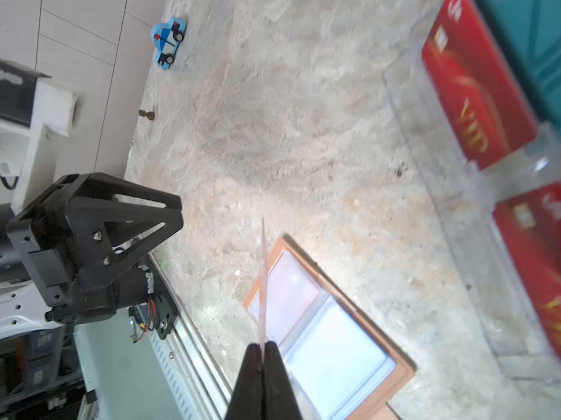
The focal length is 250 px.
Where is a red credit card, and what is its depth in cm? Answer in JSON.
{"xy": [485, 106], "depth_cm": 12.7}
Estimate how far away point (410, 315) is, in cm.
19.9
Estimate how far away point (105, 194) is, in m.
0.22
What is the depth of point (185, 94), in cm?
42.0
